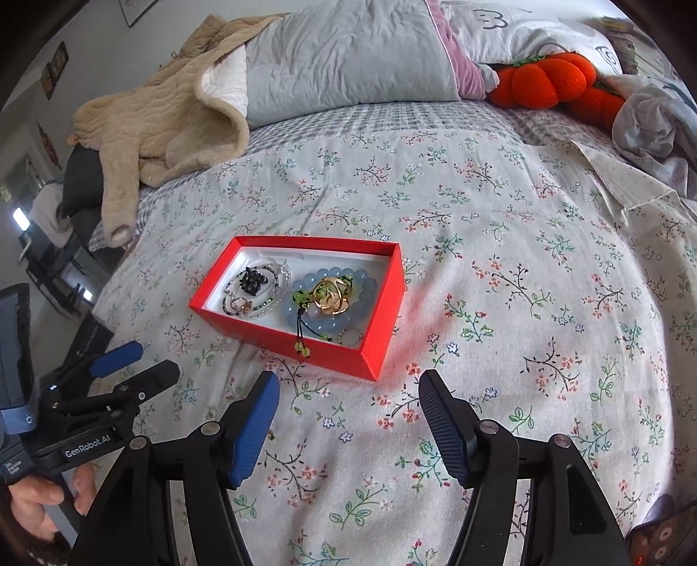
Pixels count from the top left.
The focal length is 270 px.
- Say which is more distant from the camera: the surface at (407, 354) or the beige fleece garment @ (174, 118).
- The farther one is the beige fleece garment @ (174, 118).
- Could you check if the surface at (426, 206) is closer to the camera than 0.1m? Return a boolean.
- false
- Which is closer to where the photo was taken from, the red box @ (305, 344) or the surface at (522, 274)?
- The red box @ (305, 344) is nearer.
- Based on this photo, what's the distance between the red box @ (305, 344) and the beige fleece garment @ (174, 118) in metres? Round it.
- Straight line: 1.01m.
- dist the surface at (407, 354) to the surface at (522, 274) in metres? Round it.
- That's roughly 0.14m.
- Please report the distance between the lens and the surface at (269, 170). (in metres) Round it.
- The camera is 0.43m from the surface at (269, 170).
